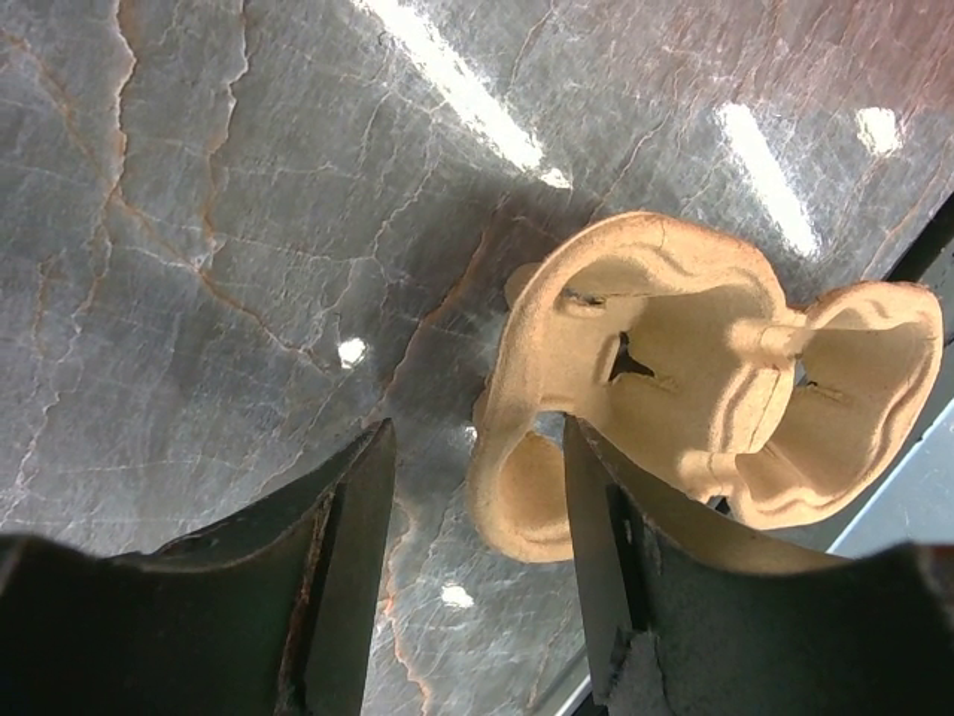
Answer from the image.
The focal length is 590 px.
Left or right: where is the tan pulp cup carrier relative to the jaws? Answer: Right
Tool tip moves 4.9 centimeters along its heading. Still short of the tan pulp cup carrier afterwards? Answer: No
